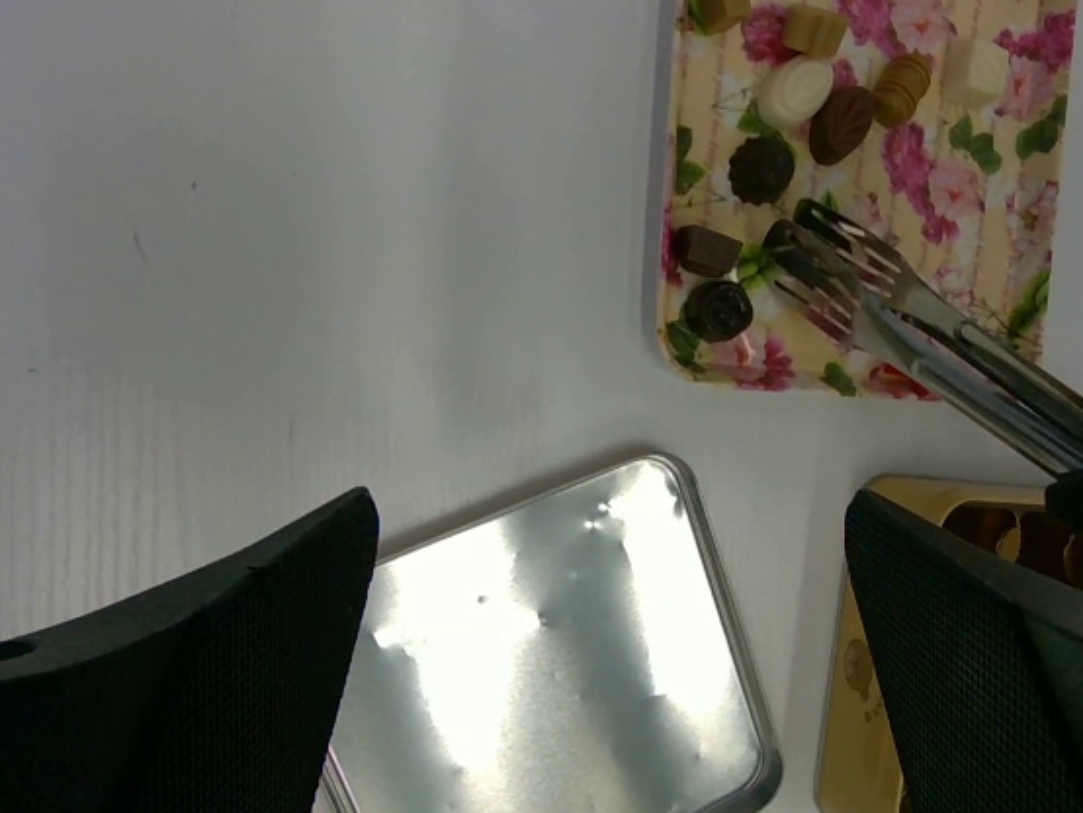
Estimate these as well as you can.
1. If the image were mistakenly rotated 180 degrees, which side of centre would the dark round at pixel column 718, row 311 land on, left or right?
left
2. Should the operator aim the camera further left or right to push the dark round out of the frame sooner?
left
